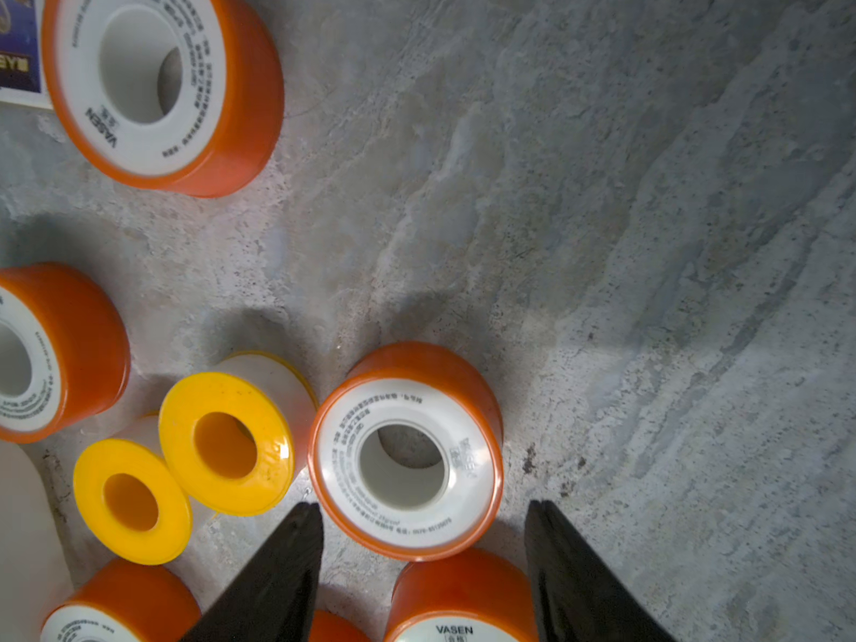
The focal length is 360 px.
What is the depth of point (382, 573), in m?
0.171
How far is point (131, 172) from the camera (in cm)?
12.1
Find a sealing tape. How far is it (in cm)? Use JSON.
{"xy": [26, 330], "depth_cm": 14.5}
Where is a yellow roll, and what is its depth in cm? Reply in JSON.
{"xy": [245, 449], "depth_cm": 15.3}
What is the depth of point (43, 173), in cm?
15.6
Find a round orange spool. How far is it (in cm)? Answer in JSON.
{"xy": [134, 605], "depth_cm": 18.4}
